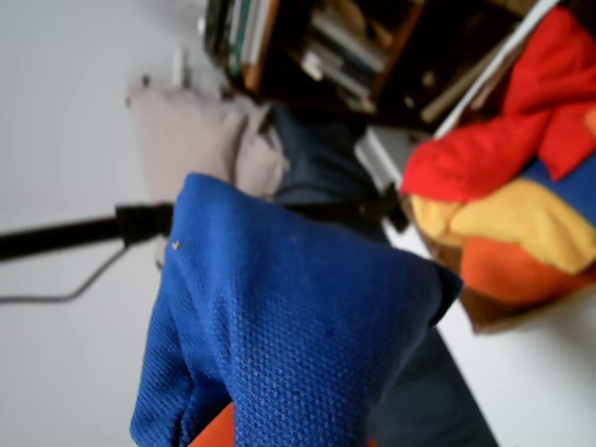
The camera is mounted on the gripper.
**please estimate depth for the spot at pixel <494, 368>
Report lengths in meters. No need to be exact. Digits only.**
0.33

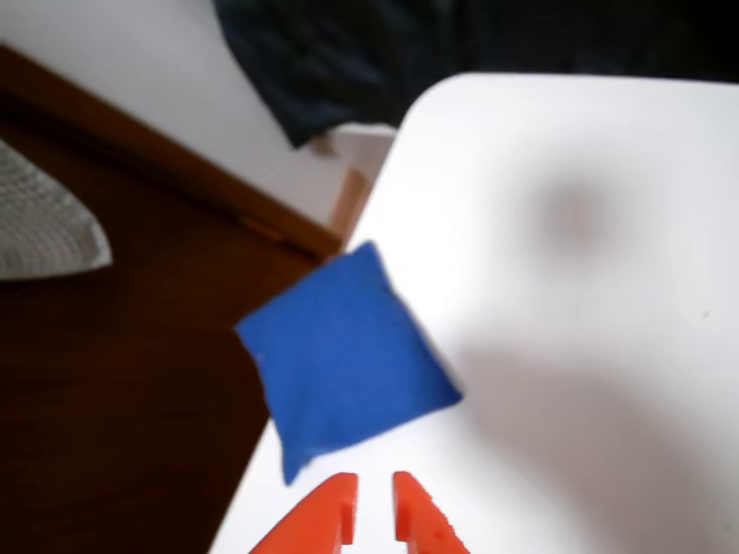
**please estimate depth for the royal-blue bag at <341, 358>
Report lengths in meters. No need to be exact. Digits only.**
0.20

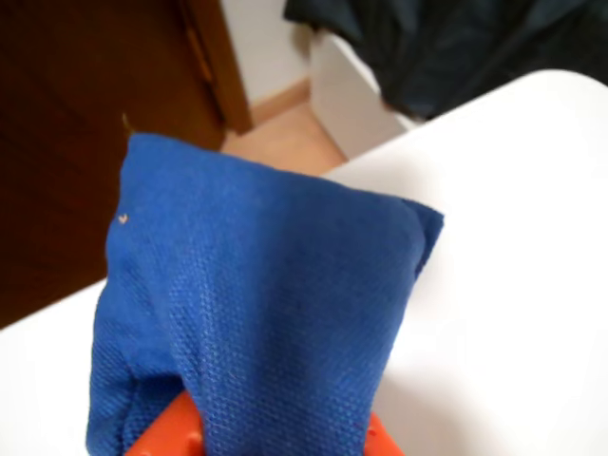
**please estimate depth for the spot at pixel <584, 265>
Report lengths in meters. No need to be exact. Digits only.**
0.10

